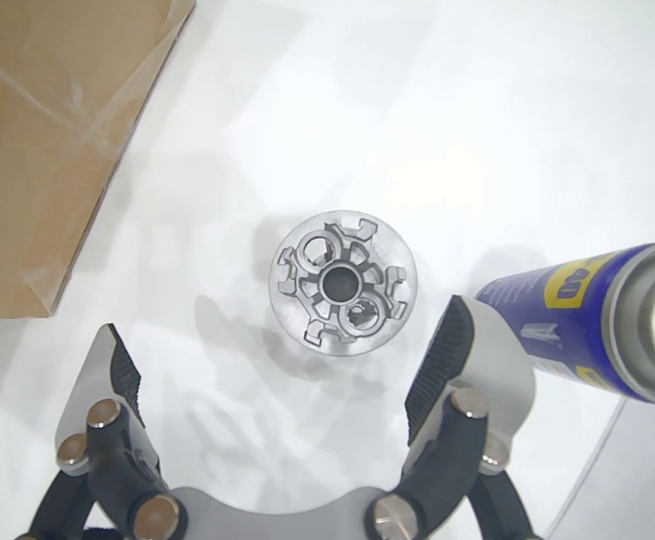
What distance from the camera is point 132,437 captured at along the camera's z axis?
0.222 ft

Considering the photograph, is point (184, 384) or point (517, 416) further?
point (184, 384)

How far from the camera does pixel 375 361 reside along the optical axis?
0.180 metres

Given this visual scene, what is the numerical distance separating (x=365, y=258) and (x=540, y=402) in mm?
130

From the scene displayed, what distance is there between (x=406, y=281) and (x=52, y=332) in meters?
0.229

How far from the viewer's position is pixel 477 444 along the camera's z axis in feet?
0.233

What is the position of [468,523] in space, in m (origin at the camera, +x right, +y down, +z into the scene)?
(0.076, 0.137, 0.170)

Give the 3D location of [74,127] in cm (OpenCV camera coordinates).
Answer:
(-13.8, -7.8, 16.2)

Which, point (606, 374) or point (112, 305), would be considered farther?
point (112, 305)

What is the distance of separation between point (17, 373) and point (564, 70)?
1.290ft

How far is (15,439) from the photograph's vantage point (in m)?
0.189

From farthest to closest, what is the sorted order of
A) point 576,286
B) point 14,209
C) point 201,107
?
point 201,107 → point 14,209 → point 576,286

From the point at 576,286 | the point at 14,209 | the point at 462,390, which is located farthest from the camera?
the point at 14,209

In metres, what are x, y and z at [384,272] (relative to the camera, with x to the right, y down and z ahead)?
(0.021, 0.003, 0.129)

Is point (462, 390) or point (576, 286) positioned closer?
point (462, 390)

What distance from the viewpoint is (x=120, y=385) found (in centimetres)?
8.4

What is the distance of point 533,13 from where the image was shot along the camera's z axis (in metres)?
0.193

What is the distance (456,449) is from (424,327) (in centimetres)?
11.4

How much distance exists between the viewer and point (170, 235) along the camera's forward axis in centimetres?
19.5

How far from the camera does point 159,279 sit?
0.193m

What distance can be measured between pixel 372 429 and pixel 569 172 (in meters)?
0.176

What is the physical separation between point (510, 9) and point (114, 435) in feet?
0.905

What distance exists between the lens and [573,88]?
7.40 inches
